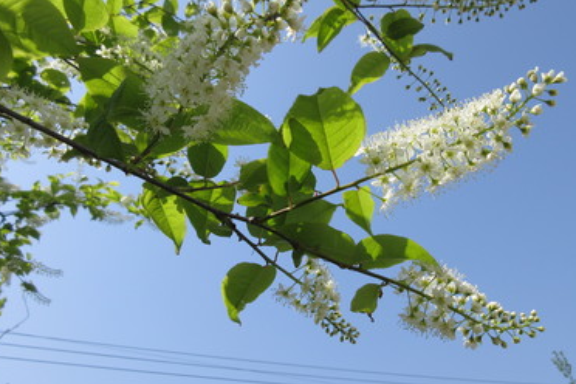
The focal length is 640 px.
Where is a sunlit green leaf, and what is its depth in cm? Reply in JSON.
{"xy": [325, 127], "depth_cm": 40.9}
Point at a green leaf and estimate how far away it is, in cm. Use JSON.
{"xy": [28, 19], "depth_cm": 42.8}
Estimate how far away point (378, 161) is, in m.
0.458
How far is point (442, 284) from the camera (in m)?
0.469
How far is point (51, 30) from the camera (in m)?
0.434
